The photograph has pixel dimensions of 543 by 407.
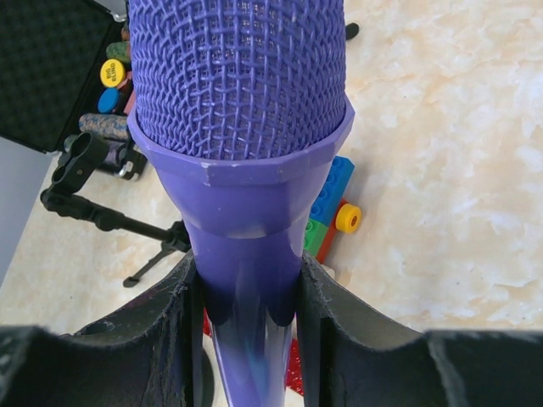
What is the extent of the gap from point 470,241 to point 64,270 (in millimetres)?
597

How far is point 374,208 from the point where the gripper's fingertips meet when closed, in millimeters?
238

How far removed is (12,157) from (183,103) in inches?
33.02

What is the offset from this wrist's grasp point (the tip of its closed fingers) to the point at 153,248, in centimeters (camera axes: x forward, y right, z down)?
(35.7, -15.8, 4.2)

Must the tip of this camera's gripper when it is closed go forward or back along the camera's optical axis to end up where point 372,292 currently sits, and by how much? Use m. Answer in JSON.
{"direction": "forward", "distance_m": 0.188}

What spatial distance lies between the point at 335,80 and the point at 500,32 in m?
0.368

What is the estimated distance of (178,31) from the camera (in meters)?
0.066

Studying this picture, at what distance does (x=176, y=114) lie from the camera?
71 millimetres

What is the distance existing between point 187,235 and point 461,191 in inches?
11.63

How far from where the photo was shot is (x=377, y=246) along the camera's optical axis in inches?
13.68

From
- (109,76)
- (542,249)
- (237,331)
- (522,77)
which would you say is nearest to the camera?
(237,331)

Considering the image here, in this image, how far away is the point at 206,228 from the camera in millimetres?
88

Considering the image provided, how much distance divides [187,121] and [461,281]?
299 mm

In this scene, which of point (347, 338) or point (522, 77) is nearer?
point (347, 338)

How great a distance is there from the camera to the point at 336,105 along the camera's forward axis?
0.079 meters

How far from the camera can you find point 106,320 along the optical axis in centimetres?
7.8

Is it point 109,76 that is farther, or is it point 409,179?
point 109,76

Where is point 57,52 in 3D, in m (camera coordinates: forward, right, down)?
(0.659, -0.393, -0.276)

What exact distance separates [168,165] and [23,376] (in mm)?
49

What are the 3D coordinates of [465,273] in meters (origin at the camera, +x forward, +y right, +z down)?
(0.303, 0.159, 0.058)

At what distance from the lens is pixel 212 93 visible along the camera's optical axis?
2.68 inches

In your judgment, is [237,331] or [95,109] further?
[95,109]

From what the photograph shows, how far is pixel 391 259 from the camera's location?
1.107 feet

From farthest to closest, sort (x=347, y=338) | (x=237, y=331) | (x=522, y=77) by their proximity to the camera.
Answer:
(x=522, y=77) > (x=237, y=331) > (x=347, y=338)

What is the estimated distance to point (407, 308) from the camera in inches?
12.49

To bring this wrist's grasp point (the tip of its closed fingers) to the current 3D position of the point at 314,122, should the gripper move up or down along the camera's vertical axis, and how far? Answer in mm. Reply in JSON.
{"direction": "up", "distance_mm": 38}

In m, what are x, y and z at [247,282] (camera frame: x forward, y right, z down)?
(0.102, -0.007, 0.022)
